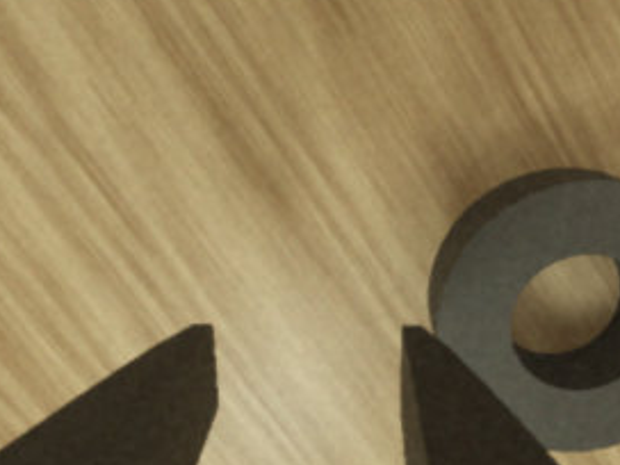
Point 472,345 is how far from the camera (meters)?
0.130 meters from the camera.
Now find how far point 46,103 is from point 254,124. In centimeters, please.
About 4.8 centimeters apart.
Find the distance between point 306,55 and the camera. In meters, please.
That's 0.136 meters.
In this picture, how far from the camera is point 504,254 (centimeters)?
12.4 centimeters, roughly.
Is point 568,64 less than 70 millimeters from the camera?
No.
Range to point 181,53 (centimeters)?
It's roughly 13.8 centimeters from the lens.
